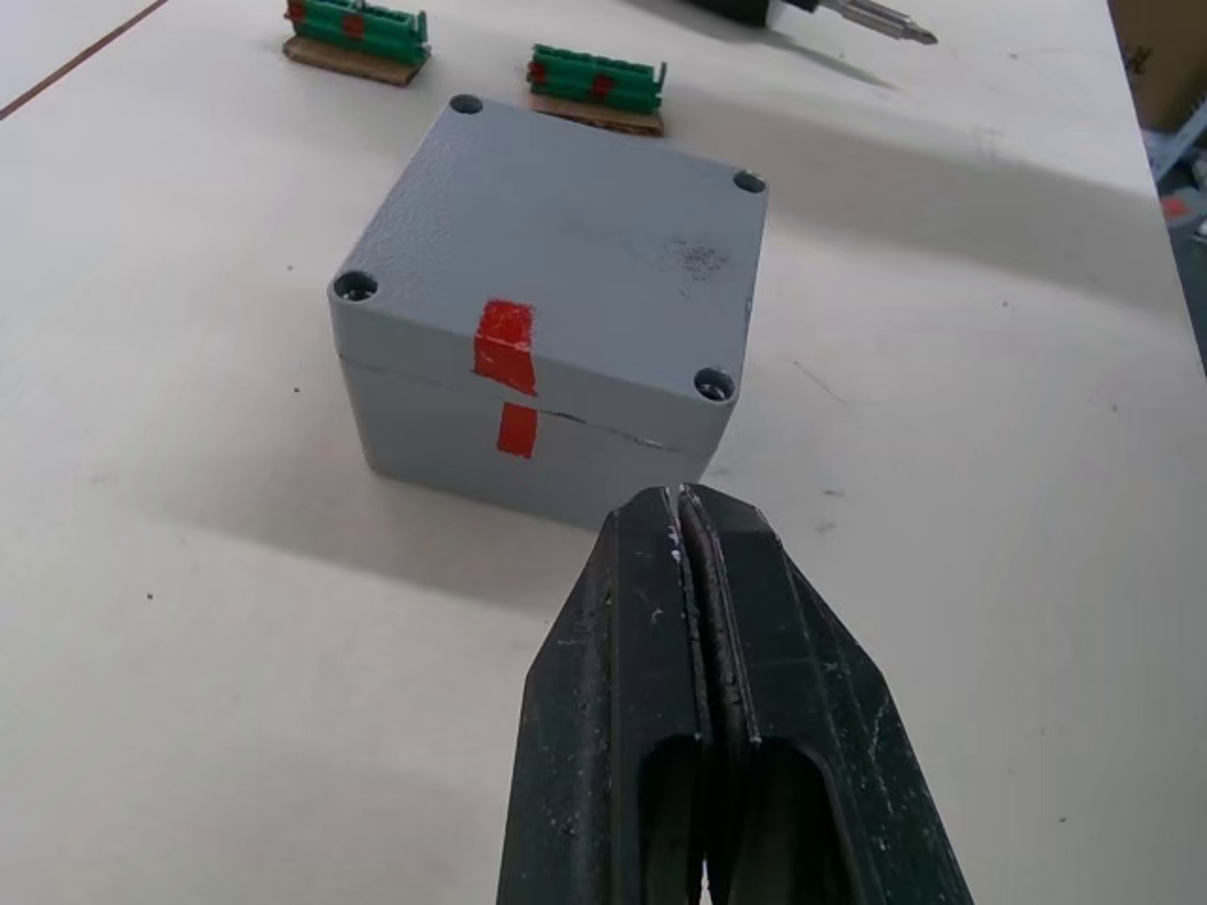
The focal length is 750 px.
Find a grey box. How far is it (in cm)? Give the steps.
Pixel: (542, 296)
Endpoints: (344, 265), (741, 363)
Apparent size = √((741 - 344)² + (363 - 265)²) = 409 px
True size ≈ 7.4 cm
Distance = focal length · true size / apparent size = 750 · 7.4 / 409 = 13.6 cm
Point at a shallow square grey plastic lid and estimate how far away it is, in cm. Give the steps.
Pixel: (627, 236)
Endpoints: (376, 219), (749, 312)
Apparent size = √((749 - 376)² + (312 - 219)²) = 384 px
True size ≈ 7.4 cm
Distance = focal length · true size / apparent size = 750 · 7.4 / 384 = 14.5 cm
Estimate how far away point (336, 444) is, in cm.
17.4
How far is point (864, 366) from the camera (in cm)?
21.7
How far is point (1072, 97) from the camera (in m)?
0.34
